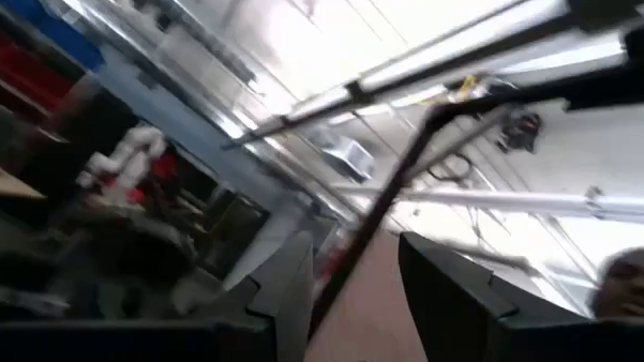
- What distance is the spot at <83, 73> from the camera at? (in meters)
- about 3.02 m
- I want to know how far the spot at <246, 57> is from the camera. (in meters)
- about 3.56 m
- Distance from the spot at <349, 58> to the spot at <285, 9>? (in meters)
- about 0.63 m
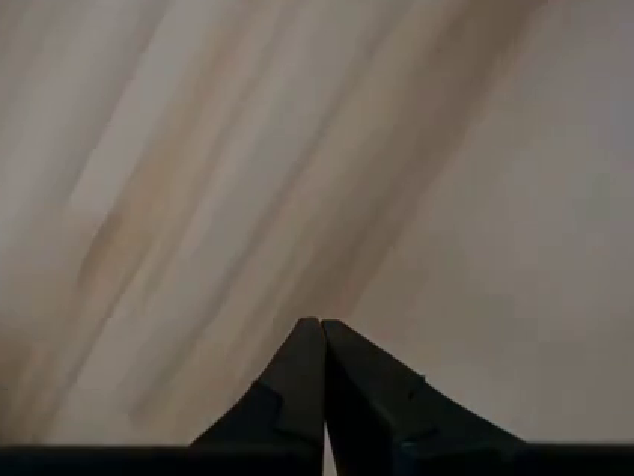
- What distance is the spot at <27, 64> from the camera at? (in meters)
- about 0.23 m
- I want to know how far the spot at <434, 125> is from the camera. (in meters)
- about 0.20 m
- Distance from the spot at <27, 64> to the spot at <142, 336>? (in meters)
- about 0.14 m
